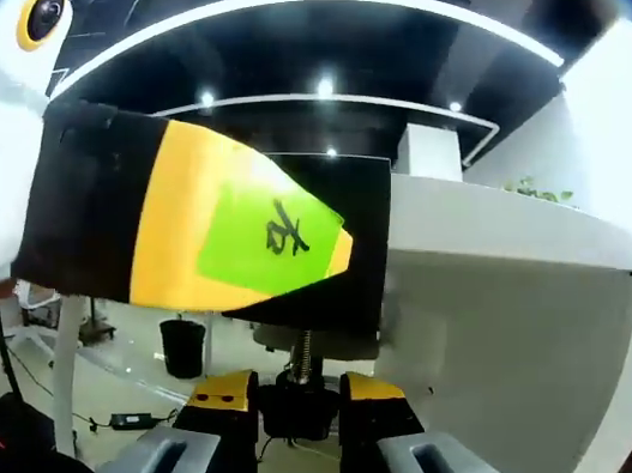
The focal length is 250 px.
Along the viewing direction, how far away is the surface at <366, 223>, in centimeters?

Its depth is about 6.8 cm.

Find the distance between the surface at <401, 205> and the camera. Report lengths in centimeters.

Roughly 7.1 cm.

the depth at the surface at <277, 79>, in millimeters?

2670 mm from the camera.

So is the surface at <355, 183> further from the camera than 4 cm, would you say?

Yep.

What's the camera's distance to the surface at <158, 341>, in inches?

It's about 57.9 in away.

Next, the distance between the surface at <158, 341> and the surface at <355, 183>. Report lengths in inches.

My estimate is 77.6 in.

